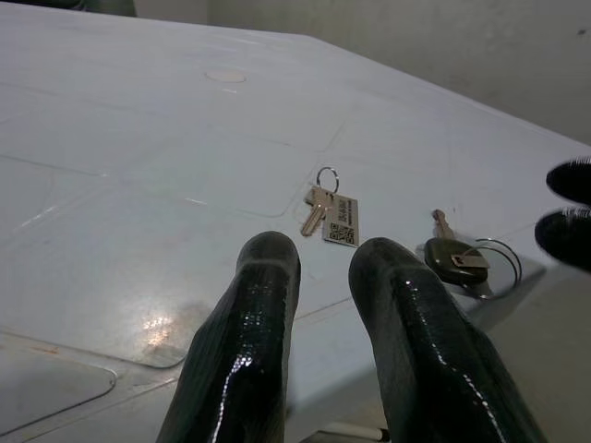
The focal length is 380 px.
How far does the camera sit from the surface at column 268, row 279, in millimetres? It's about 74 mm away.
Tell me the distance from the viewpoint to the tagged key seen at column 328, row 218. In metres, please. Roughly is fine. Maybe 0.23 m.
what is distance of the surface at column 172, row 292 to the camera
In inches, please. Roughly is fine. Estimated at 6 in.
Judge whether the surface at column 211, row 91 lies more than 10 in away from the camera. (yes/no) Yes
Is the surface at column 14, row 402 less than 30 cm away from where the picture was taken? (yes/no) Yes
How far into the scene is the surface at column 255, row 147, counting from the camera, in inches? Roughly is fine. 12 in from the camera.
